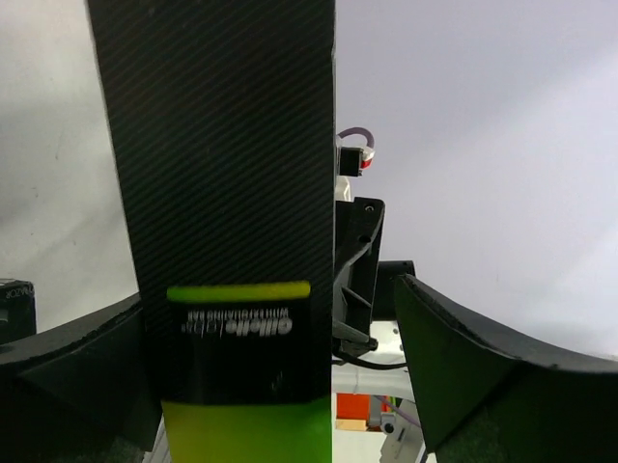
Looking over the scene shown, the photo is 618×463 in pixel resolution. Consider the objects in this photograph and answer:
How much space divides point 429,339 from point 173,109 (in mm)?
92

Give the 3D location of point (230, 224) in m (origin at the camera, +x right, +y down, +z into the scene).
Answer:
(-0.019, -0.003, 0.095)

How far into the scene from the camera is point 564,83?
64.0 centimetres

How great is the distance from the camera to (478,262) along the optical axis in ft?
2.647

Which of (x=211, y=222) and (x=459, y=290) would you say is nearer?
(x=211, y=222)

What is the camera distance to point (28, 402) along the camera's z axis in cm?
6.3

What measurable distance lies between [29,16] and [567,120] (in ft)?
2.532

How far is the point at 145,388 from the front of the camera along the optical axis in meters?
0.109

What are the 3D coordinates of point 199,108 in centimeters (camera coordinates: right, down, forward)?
(-2.5, -2.9, 8.6)

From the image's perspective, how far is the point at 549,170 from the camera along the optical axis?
70.7 cm

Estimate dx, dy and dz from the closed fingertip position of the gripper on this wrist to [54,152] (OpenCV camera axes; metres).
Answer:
(-0.188, -0.081, 0.138)

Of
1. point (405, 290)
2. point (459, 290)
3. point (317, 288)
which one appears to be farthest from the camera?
point (459, 290)

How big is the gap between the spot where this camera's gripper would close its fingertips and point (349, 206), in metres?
0.138

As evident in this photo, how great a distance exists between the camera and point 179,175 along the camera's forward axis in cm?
9.1

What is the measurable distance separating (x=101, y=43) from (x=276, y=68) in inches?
1.50

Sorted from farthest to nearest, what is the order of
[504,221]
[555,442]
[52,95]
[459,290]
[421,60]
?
[459,290] → [504,221] → [421,60] → [52,95] → [555,442]

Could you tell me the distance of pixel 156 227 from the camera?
0.310ft

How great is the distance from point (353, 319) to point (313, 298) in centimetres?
15.8

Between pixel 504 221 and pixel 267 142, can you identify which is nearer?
pixel 267 142

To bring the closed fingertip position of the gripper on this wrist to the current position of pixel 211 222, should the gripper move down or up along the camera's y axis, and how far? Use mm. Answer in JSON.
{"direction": "up", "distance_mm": 20}

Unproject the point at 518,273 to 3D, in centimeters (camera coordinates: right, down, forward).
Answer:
(45.3, 8.1, 81.0)

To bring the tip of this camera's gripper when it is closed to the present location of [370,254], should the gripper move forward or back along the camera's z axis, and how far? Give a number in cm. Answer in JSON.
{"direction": "forward", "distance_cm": 11.8}

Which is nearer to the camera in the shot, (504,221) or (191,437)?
(191,437)

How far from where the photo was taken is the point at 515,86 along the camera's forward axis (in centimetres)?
64.8

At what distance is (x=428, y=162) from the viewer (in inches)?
28.33

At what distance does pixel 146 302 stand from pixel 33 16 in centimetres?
28.3

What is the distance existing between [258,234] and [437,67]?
662mm
